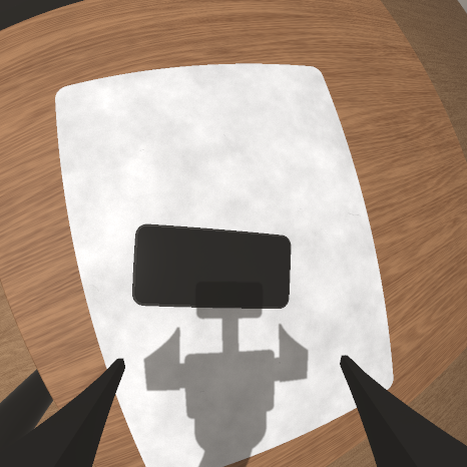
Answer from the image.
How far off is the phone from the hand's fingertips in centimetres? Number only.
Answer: 17.5
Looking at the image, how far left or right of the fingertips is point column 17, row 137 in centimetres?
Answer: 21.8 to the left
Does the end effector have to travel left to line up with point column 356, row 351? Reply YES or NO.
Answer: NO
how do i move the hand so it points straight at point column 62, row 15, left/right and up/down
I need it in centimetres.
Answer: 20.7 to the left, 28.8 up
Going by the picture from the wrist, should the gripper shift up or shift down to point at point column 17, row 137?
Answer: up
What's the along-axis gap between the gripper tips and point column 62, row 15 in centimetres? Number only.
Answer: 24.2
